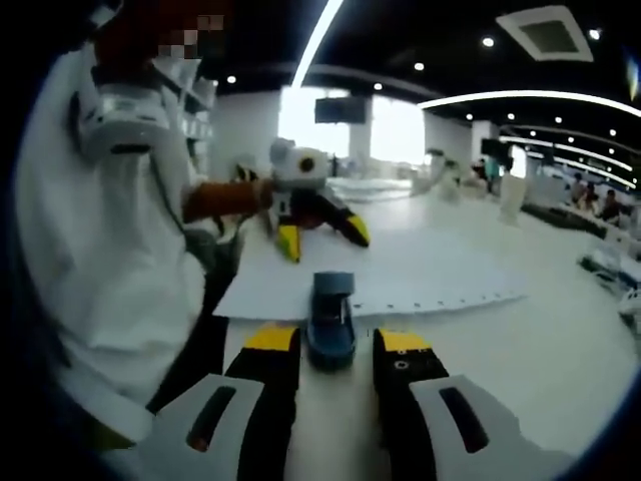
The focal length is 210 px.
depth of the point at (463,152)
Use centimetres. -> ~496.8cm.
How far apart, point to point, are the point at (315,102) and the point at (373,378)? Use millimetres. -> ~2711mm.
